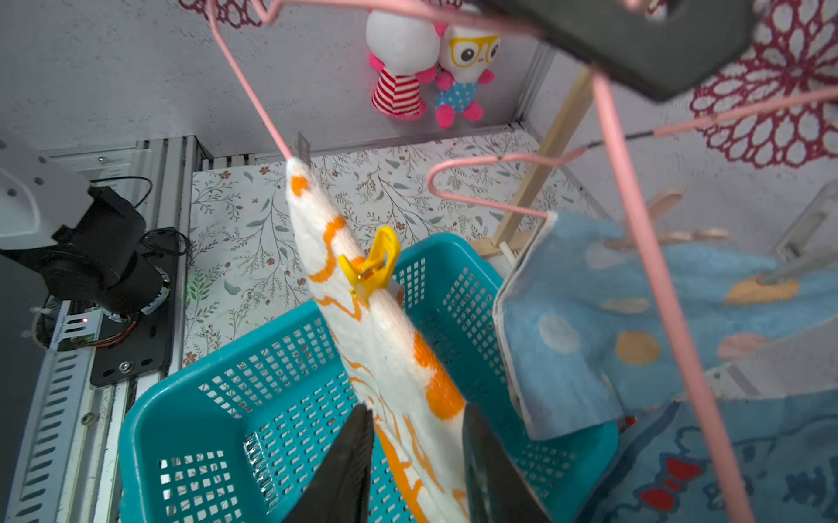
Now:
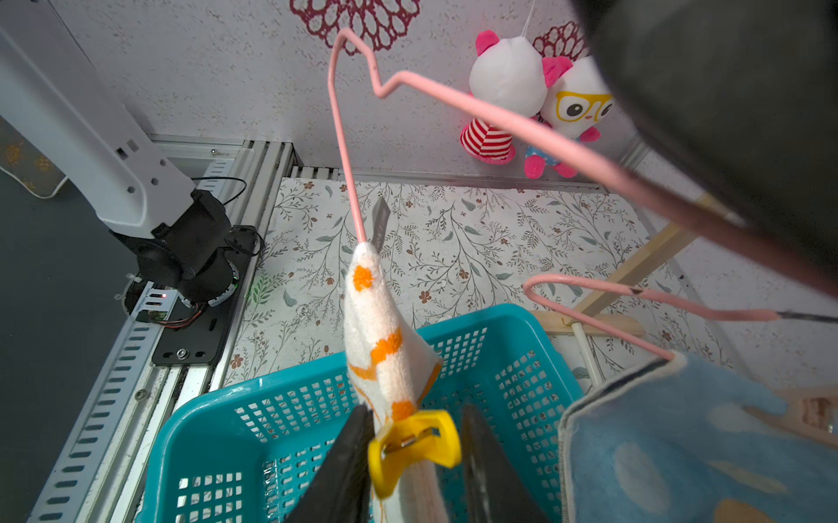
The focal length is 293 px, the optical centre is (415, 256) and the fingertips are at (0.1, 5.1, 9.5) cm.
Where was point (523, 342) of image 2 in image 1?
[458, 263]
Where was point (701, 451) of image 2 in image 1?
[593, 297]
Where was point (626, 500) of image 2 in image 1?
[549, 351]
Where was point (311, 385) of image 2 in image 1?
[271, 346]
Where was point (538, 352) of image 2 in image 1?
[471, 267]
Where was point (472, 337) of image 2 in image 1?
[413, 269]
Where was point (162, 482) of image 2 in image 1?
[139, 466]
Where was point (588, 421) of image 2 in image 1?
[513, 301]
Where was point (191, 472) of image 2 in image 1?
[168, 454]
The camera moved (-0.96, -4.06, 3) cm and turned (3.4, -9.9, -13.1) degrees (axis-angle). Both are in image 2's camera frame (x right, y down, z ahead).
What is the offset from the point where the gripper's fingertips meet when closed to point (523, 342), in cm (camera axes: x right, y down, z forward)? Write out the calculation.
In image 1: (458, 263)
Lens distortion: small, but non-square pixels can throw off triangulation
Estimated depth ≈ 32.2 cm
Right of the camera ≈ 11.9 cm
Down from the camera ≈ 8.9 cm
Offset = (right, down, depth) - fingertips = (11.9, 8.9, 32.2) - (0.1, 5.1, 9.5) = (11.8, 3.8, 22.7) cm
Would the fingertips close on that exact spot? no
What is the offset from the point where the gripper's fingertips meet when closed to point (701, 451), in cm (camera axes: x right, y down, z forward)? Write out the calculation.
In image 1: (593, 297)
Lens distortion: small, but non-square pixels can throw off triangulation
Estimated depth ≈ 22.3 cm
Right of the camera ≈ 21.8 cm
Down from the camera ≈ 13.9 cm
Offset = (right, down, depth) - fingertips = (21.8, 13.9, 22.3) - (0.1, 5.1, 9.5) = (21.7, 8.8, 12.8) cm
Would the fingertips close on that exact spot? no
